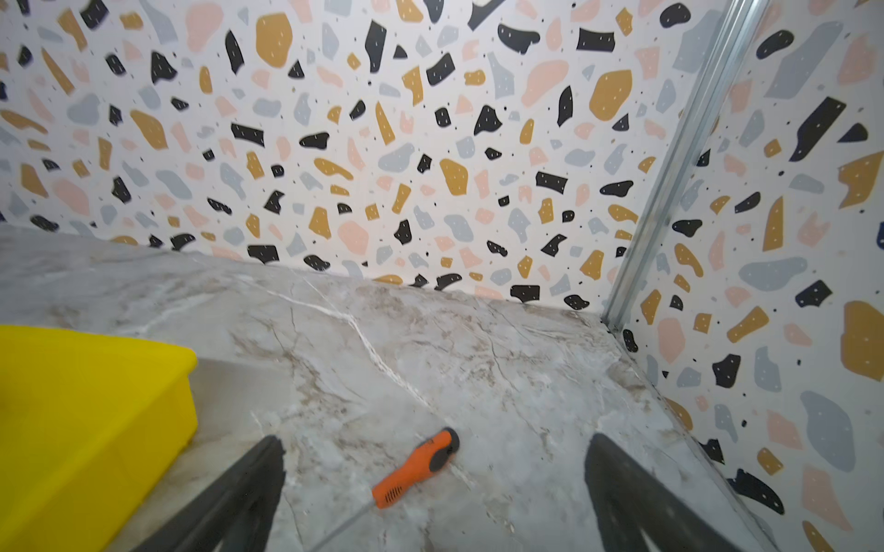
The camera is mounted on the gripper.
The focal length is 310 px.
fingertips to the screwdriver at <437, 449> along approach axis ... 11.3 centimeters
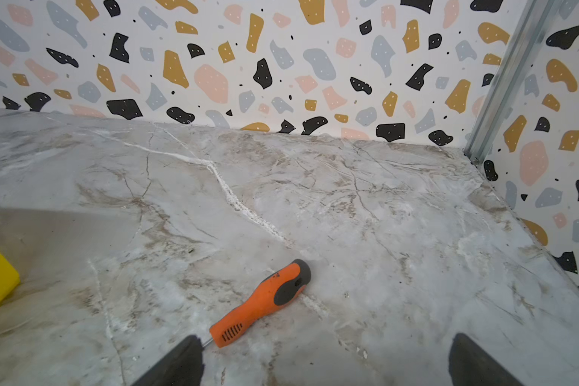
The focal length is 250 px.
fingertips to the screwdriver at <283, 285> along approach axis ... 8.7 centimeters
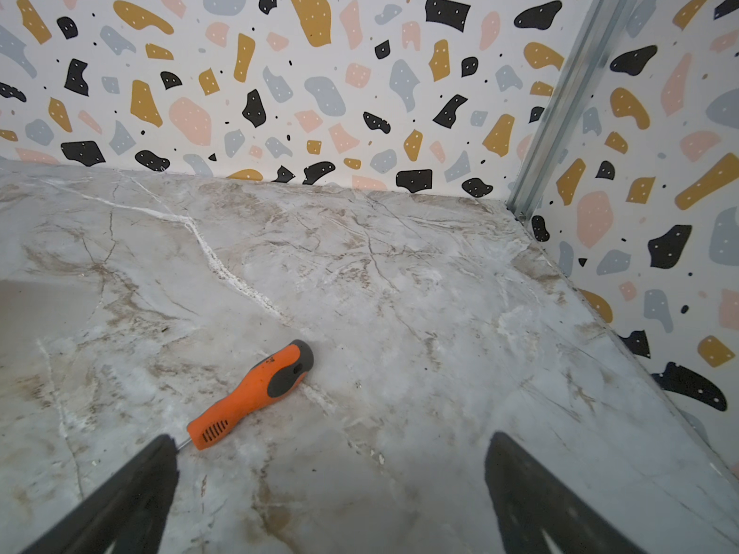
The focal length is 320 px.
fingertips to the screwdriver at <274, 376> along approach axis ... 8.5 centimeters
